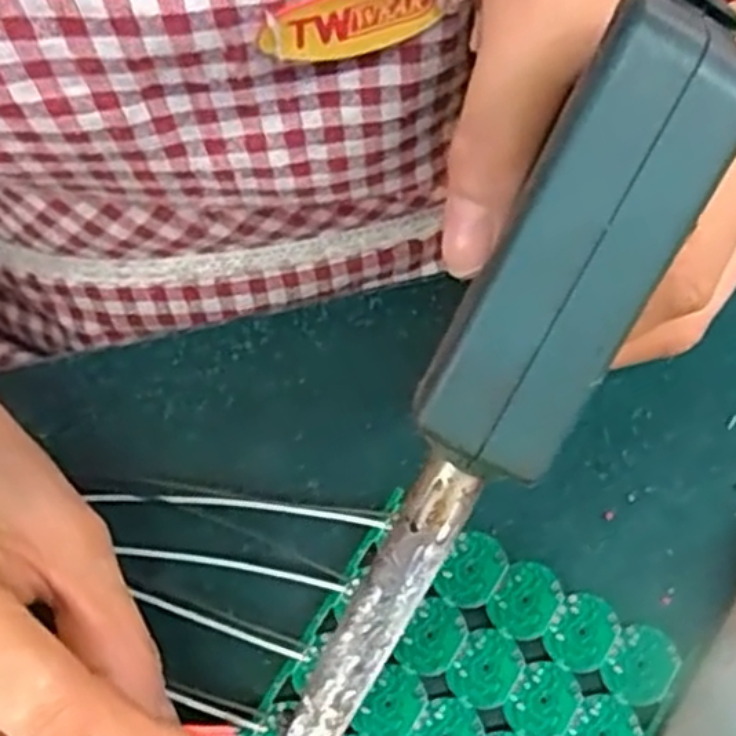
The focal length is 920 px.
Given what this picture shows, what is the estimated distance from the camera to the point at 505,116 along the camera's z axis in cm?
20.9

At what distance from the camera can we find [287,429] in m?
0.294

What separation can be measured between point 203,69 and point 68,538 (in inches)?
4.50

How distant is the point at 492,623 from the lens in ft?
0.810

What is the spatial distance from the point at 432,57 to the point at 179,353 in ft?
0.408

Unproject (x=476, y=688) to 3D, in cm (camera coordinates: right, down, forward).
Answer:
(2.9, 8.8, 24.0)

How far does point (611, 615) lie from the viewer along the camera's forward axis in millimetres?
240

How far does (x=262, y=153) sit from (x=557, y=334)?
4.79 inches

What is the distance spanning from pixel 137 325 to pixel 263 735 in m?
0.160

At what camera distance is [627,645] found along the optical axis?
0.236 meters

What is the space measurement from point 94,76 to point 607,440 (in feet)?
0.519

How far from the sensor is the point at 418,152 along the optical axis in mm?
274

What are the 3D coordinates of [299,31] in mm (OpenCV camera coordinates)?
(-12, -69, 218)

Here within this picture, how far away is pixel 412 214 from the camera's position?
332 mm

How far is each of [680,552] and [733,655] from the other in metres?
0.036

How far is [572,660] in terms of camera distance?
9.37 inches

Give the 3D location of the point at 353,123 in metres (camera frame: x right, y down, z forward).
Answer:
(-0.001, -0.060, 0.253)

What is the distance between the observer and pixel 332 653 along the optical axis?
191 mm
